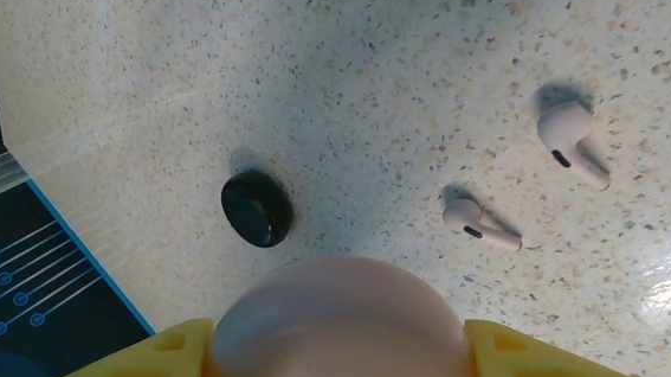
1. 1 in of clearance, enough for the small round black case at <256, 210>?
No.
2. In this picture, how far from the camera is the small round black case at <256, 210>?
10.6 in.
3. Compute the depth of the round pale pink charging case at <341, 332> in camera coordinates.
2.7 in.
